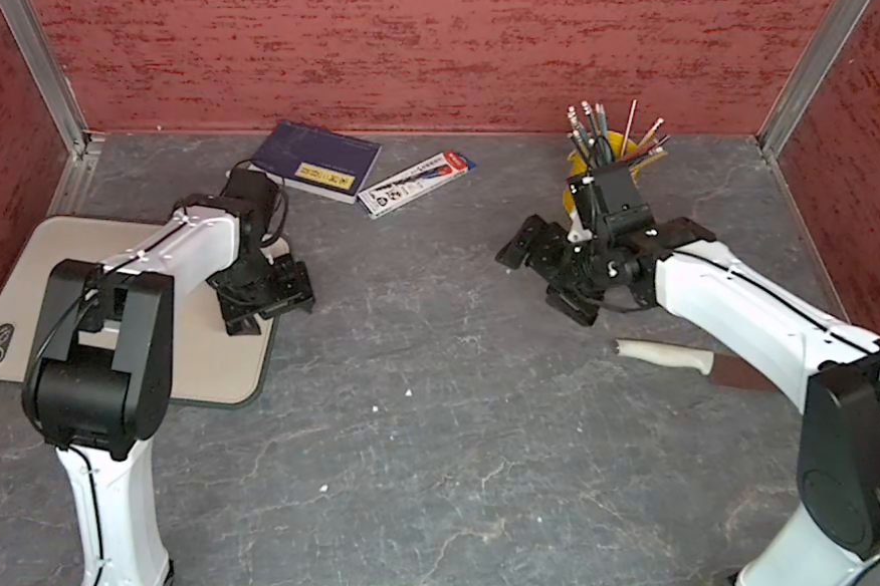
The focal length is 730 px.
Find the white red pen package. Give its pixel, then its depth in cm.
(433, 173), 116.2 cm
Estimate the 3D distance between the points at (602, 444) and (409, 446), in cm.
24.0
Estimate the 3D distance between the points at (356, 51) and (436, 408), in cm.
55.1
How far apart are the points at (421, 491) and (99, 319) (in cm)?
46.1
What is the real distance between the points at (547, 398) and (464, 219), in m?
0.31
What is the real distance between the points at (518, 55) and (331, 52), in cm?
29.4
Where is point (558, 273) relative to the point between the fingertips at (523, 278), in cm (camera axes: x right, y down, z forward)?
1.9, -1.7, -10.7
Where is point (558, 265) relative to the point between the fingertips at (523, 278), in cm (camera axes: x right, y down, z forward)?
1.9, -2.6, -10.8
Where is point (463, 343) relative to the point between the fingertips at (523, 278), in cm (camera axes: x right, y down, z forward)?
-7.0, 9.6, 6.9
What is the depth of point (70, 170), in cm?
124.5
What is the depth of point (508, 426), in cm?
91.5
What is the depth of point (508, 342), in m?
0.99
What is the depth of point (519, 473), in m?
0.88
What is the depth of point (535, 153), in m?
1.22
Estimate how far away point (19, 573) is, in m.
0.80
